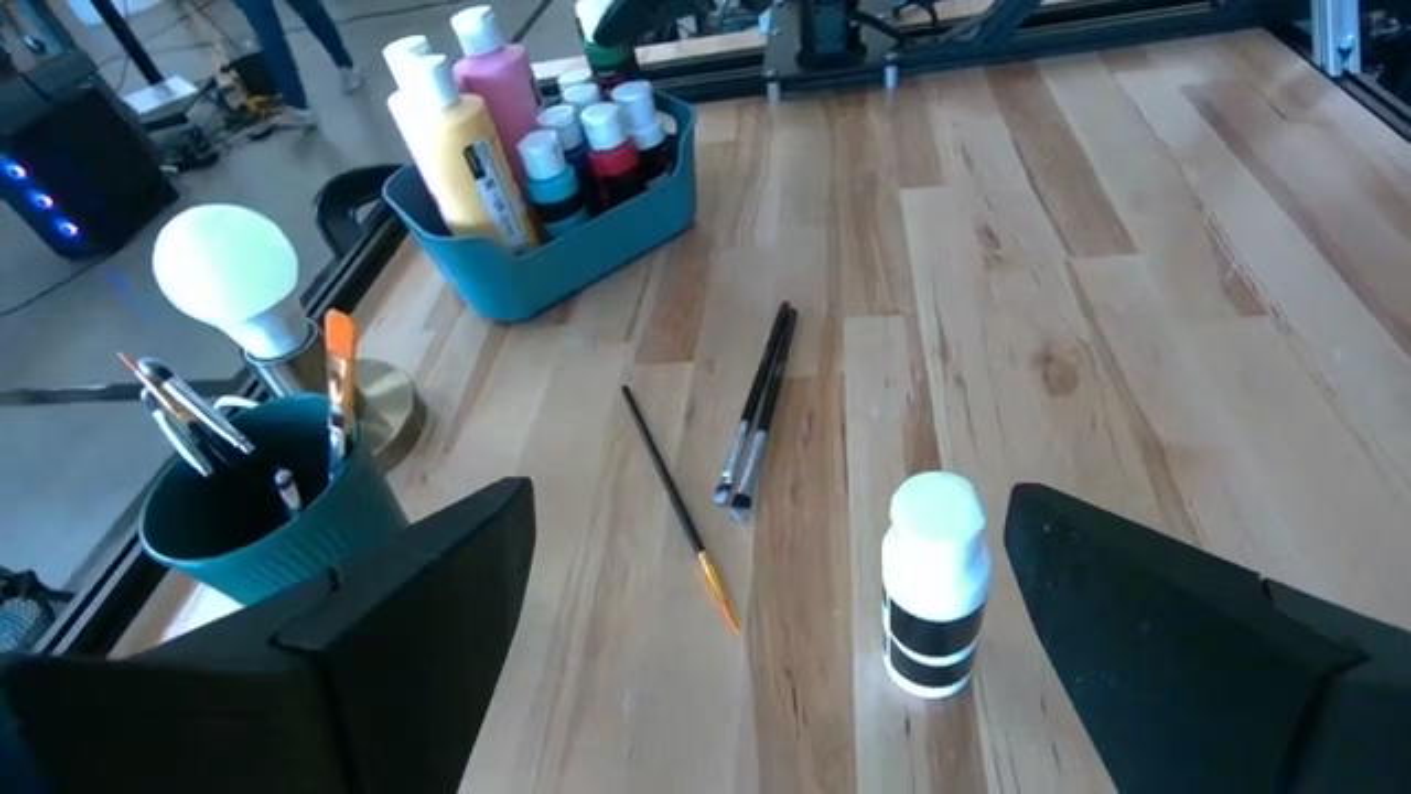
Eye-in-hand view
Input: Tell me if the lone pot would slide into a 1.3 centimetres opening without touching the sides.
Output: Nope
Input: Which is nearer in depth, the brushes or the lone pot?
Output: lone pot
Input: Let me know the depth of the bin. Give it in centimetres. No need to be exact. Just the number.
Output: 48
